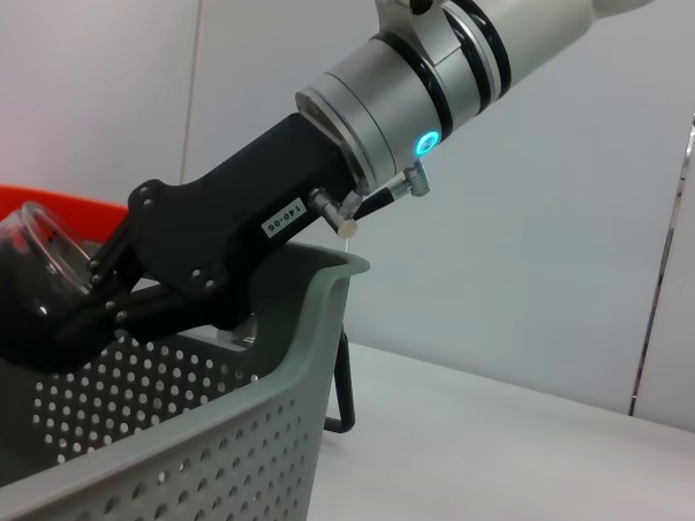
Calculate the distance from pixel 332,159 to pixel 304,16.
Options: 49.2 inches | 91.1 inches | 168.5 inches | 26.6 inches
26.6 inches
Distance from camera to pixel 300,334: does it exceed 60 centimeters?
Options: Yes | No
No
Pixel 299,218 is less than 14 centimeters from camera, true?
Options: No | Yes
No
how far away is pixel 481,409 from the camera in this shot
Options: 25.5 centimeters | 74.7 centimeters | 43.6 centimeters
74.7 centimeters
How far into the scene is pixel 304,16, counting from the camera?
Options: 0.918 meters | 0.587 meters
0.918 meters
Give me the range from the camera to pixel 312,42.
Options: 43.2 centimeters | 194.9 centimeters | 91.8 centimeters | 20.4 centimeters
91.8 centimeters
